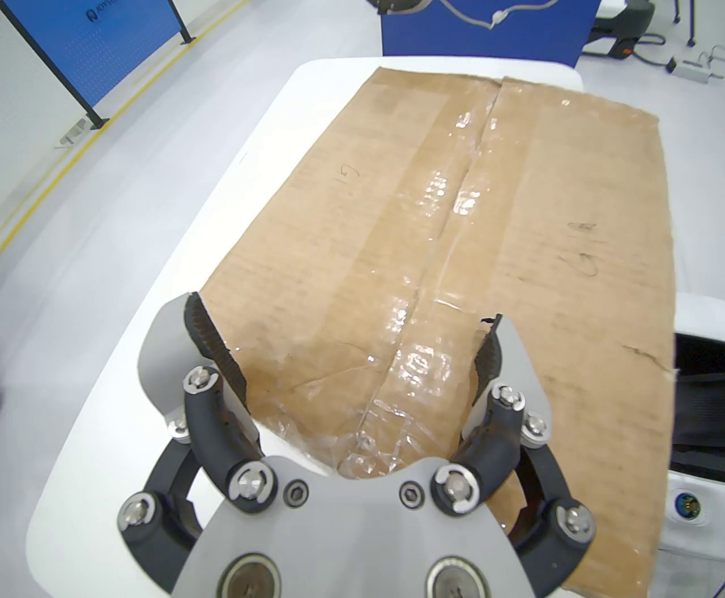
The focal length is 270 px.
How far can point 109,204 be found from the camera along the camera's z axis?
1.604 meters

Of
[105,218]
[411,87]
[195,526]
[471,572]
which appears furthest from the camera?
[105,218]

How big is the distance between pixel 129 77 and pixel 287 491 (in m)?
3.774

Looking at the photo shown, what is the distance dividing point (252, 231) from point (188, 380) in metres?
0.117

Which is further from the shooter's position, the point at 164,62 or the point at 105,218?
the point at 164,62

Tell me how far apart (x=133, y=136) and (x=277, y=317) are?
2.754 meters

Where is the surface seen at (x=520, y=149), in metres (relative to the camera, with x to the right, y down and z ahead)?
(0.113, -0.105, 0.176)

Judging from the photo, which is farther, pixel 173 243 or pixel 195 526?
pixel 173 243

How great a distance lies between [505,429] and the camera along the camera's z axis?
7.4 centimetres

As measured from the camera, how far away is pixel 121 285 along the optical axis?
128.7 centimetres

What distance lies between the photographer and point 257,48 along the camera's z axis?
90.67 inches

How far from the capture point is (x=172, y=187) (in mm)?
1573

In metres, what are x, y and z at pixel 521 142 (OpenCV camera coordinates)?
(0.116, -0.112, 0.179)

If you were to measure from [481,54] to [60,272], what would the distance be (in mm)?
2215

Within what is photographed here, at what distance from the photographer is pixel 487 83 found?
0.215 m

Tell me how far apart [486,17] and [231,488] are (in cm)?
118.0

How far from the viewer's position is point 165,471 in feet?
0.233

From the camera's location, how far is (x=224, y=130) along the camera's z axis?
1769 mm

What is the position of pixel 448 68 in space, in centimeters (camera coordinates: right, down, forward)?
(19.6, -47.8, 52.1)

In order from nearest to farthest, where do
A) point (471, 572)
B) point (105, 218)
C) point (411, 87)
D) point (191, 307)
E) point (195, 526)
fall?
point (471, 572)
point (195, 526)
point (191, 307)
point (411, 87)
point (105, 218)

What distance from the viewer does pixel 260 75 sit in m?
2.062

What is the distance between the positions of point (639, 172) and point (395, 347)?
0.639 ft

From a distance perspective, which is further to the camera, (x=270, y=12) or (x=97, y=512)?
(x=270, y=12)
